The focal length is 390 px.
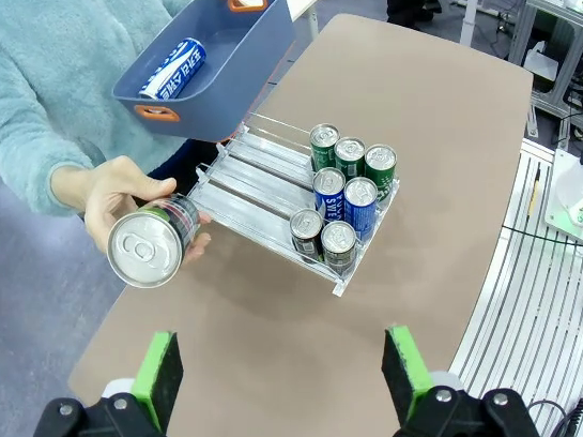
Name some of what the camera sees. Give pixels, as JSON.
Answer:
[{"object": "dark can", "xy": [151, 245]}]

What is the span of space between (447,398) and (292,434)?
549 mm

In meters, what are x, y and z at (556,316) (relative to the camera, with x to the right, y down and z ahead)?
(0.587, 0.216, 0.689)

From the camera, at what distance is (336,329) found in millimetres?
628

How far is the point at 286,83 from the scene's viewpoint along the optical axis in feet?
2.985

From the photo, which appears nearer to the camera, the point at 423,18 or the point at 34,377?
the point at 34,377

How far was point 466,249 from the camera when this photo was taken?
66.1cm

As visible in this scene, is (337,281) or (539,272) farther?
(539,272)

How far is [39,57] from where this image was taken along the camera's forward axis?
505mm

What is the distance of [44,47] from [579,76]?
235.3cm

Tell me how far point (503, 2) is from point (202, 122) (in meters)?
3.103

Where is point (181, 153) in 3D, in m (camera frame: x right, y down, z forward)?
(-0.261, -0.154, 0.879)

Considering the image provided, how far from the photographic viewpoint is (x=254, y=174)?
0.790 m

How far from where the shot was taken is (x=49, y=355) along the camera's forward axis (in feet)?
5.071

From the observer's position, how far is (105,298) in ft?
5.467

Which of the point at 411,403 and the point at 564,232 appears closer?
the point at 411,403

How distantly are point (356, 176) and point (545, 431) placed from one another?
662 mm

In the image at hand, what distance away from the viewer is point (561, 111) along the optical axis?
1.671 m
